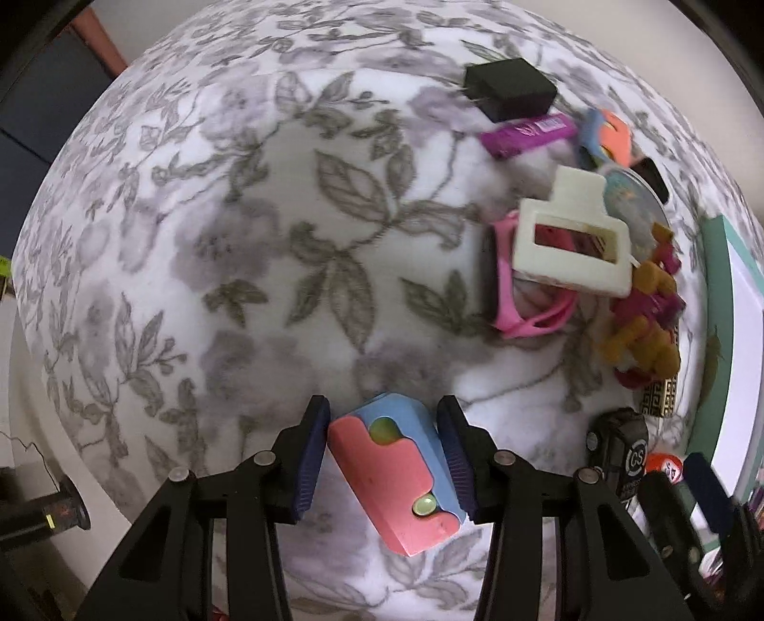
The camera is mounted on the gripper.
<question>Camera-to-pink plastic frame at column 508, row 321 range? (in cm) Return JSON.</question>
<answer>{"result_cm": 11.4}</answer>
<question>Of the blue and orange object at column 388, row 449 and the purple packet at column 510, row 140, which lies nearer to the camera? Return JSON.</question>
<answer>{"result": "blue and orange object"}</answer>
